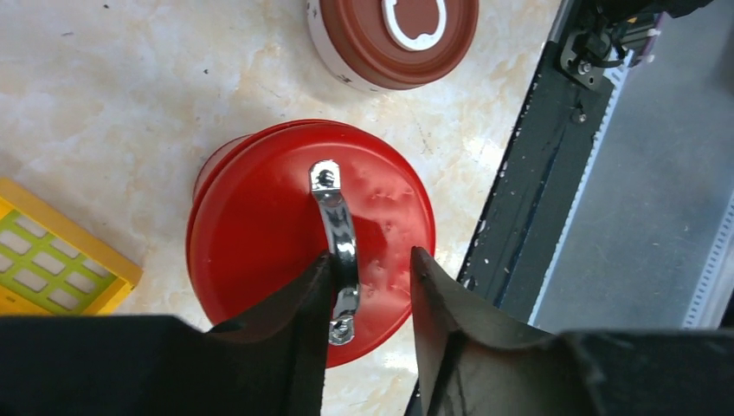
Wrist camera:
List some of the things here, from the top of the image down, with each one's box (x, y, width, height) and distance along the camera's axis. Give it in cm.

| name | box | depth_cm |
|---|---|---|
| brown lidded jar | [306, 0, 173, 92] | 24.1 |
| red pot with lid | [186, 120, 249, 247] | 13.8 |
| yellow plastic basket | [0, 178, 142, 137] | 23.9 |

